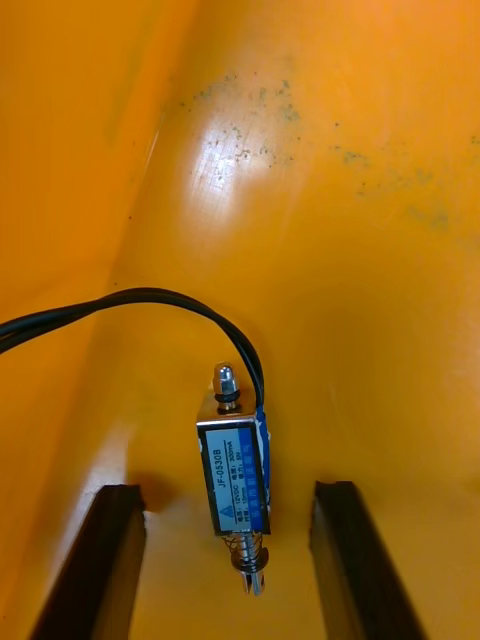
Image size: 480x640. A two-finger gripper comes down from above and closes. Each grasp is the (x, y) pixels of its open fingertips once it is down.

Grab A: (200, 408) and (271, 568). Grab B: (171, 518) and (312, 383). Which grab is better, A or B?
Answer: B

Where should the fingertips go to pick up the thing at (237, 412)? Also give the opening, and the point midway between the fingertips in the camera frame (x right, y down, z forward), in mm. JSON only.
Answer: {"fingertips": [[168, 482], [314, 478]], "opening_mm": 38, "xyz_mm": [2, 44, 101]}

